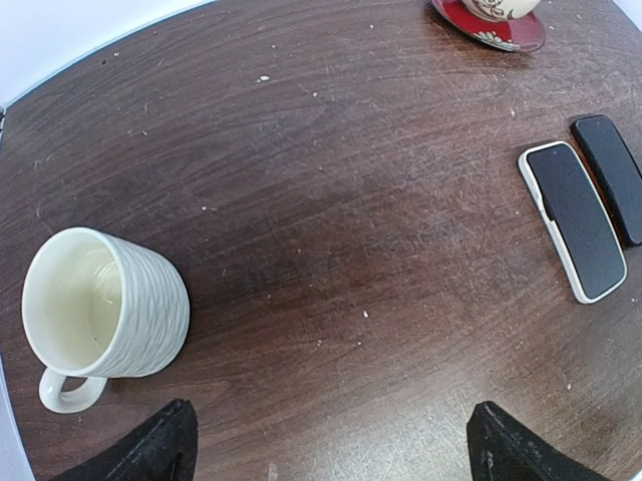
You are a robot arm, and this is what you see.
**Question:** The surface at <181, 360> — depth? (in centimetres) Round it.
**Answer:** 23 centimetres.

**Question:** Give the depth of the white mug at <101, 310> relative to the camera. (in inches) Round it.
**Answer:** 9 inches.

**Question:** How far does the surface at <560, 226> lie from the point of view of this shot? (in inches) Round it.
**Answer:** 10 inches.

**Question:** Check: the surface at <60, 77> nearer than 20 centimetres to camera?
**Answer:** Nope.

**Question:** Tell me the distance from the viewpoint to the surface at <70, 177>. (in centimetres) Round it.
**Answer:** 27 centimetres.

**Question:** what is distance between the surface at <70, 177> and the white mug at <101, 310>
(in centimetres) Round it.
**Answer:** 15 centimetres.

